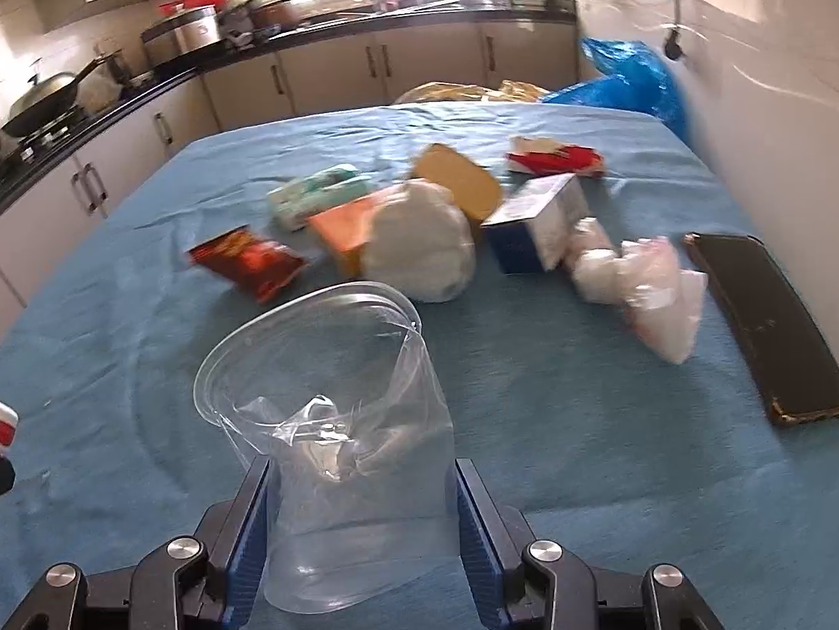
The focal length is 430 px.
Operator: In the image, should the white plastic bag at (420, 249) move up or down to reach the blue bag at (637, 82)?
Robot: Up
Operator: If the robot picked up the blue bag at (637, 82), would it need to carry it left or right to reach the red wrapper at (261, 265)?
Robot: Left
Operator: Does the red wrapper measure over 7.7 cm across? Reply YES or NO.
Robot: NO
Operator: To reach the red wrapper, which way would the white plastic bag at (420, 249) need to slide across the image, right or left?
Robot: Left
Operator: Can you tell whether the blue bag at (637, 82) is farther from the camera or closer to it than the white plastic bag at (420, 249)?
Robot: Farther
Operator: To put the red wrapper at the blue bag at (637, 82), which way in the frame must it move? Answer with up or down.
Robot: Up
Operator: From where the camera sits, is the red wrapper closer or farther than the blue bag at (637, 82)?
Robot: Closer
